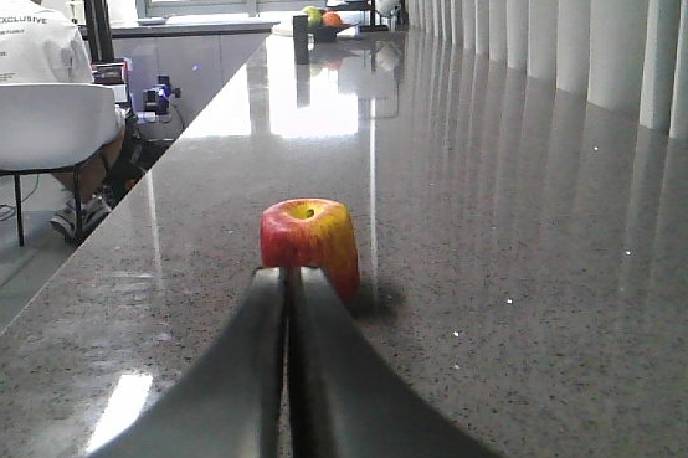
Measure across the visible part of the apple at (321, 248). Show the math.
Real size: about 6.1 cm
Edge pixels: (261, 248), (357, 248)
Apparent size = 357 - 261 = 96 px
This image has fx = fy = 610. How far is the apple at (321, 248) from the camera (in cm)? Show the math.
Depth = focal length * real size / apparent size = 610 * 6.1 / 96 = 38.8 cm
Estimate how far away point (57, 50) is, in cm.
219.9
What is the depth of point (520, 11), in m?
1.388
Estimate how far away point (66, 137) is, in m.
2.310
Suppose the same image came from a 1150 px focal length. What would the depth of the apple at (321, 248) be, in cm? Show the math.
Depth = focal length * real size / apparent size = 1150 * 6.1 / 96 = 73.1 cm
